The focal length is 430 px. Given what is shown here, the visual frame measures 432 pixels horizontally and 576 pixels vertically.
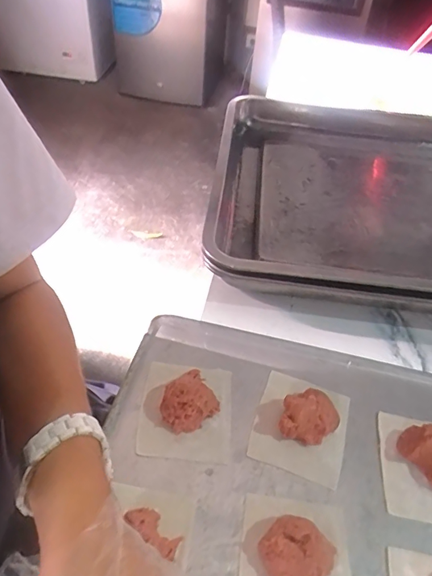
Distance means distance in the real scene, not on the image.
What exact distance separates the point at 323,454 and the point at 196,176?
1628 mm

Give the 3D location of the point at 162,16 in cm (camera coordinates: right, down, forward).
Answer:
(-24.8, -126.6, 201.5)

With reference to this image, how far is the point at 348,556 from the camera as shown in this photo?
303 mm

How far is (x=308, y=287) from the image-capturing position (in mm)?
422

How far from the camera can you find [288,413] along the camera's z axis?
348 mm

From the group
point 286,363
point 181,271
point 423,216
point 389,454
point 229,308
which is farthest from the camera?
point 181,271

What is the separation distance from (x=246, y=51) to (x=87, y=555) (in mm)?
2465

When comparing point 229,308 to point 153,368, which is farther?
point 229,308

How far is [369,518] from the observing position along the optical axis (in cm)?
32.4

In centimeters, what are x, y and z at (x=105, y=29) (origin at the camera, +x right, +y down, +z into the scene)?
(-55.3, -129.3, 216.1)

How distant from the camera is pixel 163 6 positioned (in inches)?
75.89

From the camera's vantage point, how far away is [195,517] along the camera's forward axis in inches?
12.31

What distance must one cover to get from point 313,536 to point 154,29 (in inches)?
90.55

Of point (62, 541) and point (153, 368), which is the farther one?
point (153, 368)

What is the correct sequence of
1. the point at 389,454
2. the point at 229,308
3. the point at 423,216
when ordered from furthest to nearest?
the point at 423,216
the point at 229,308
the point at 389,454

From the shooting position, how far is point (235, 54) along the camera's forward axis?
231.0 cm

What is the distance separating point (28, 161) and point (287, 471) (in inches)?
11.57

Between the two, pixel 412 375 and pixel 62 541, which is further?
pixel 412 375

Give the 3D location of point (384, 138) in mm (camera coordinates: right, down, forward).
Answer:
(275, -243, 704)

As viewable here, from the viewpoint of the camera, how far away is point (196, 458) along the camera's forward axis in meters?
0.344

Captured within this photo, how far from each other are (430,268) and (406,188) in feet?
0.561

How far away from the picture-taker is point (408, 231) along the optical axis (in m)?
0.569

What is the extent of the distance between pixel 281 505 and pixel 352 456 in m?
0.078
